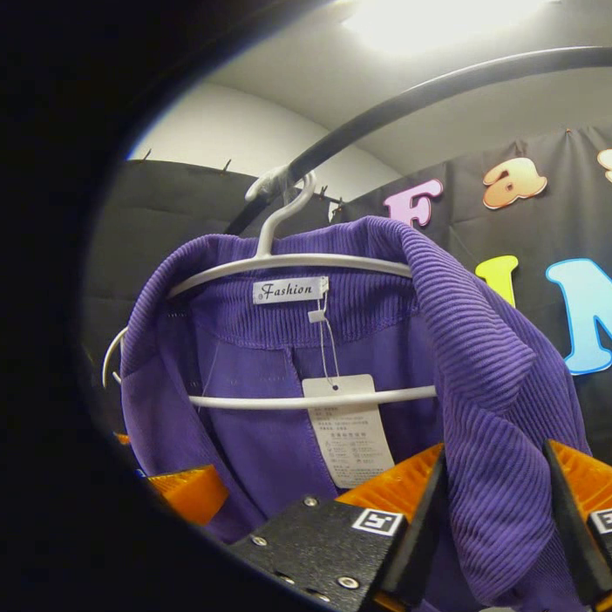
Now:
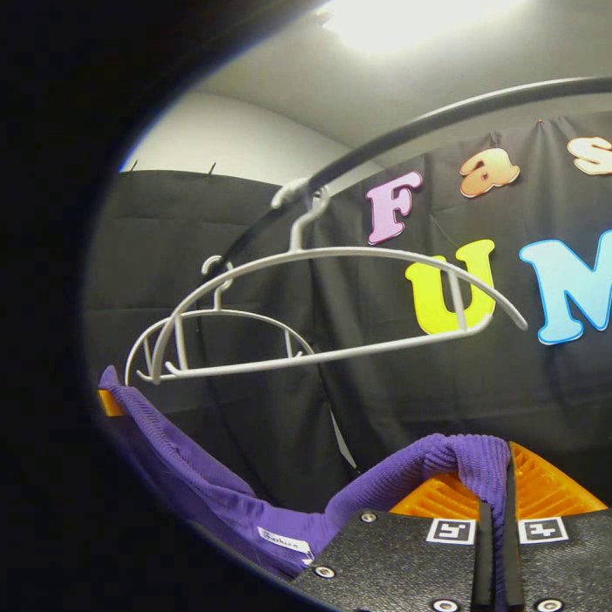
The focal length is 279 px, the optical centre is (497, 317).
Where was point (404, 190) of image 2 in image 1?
[424, 198]
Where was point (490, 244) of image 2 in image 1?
[513, 261]
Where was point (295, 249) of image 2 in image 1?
[261, 253]
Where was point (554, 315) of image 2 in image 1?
[582, 342]
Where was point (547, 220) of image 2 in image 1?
[577, 236]
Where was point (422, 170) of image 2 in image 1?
[443, 178]
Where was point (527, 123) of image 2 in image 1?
[554, 132]
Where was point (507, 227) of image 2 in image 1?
[533, 242]
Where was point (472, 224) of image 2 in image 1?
[494, 238]
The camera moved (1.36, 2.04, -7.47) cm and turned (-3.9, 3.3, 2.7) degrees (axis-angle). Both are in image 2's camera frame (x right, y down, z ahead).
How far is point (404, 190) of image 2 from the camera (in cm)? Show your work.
Match in image 1: (424, 198)
Lens distortion: too large to triangulate
Depth by eye ≈ 101.5 cm
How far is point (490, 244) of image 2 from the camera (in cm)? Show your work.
Match in image 1: (513, 261)
Lens distortion: too large to triangulate
Depth by eye ≈ 84.3 cm
